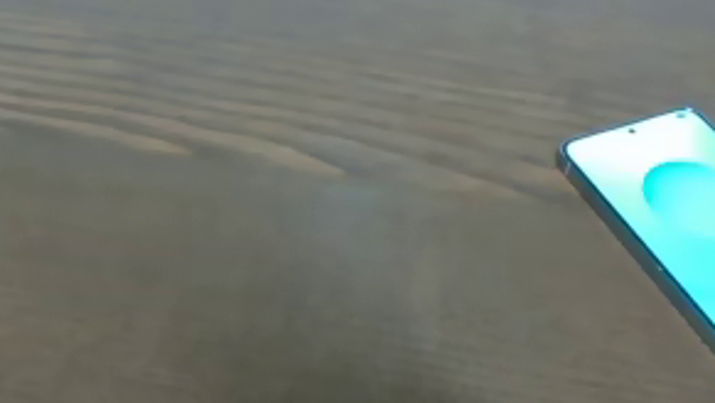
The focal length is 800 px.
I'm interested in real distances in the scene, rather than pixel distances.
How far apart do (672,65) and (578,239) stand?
0.440ft

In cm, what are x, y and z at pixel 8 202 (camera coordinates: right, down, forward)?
(-12.8, 0.1, 29.2)

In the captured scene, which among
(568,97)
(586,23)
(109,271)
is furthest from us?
(586,23)

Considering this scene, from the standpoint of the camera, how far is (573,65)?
37.8 centimetres

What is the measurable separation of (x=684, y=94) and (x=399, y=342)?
19.6cm

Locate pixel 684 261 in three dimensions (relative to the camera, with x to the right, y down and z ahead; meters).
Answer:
(0.116, 0.022, 0.282)

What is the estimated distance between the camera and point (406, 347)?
0.843ft

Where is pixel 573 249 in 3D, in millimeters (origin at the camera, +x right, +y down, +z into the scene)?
(79, 18, 294)

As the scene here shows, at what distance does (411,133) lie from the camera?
33.4cm

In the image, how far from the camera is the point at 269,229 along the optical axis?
0.956 ft

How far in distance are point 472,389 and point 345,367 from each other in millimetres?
41

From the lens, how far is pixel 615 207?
0.985ft

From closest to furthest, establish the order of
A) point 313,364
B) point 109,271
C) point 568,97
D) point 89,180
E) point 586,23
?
point 313,364 < point 109,271 < point 89,180 < point 568,97 < point 586,23

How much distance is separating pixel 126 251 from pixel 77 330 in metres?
0.036

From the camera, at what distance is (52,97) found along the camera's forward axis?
0.337 m

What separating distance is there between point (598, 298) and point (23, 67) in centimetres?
25.7

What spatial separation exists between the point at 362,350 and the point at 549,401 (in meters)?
0.061

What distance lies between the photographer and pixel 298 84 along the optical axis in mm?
353

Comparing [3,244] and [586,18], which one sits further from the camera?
[586,18]

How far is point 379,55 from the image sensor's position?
37.3 centimetres

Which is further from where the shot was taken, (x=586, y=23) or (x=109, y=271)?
(x=586, y=23)

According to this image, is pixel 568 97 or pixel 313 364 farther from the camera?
pixel 568 97

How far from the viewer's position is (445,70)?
0.369m
